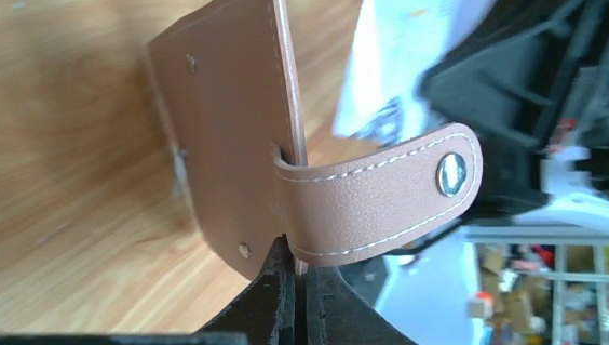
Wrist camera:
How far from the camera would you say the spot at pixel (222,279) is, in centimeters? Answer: 27.6
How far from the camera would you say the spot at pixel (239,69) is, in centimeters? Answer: 13.4
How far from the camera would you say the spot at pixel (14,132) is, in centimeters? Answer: 17.8
